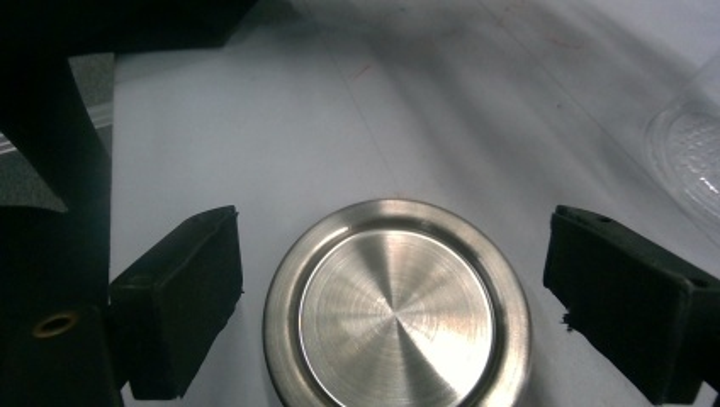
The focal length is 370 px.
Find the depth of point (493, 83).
About 17.2 cm from the camera.
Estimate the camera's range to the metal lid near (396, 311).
It's about 10.0 cm away.
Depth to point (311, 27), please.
Roughly 20.0 cm from the viewpoint.
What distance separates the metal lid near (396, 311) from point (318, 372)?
Roughly 2.6 cm in a straight line.
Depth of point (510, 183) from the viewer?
Maybe 14.2 cm.
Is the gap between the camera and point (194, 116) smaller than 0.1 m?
No
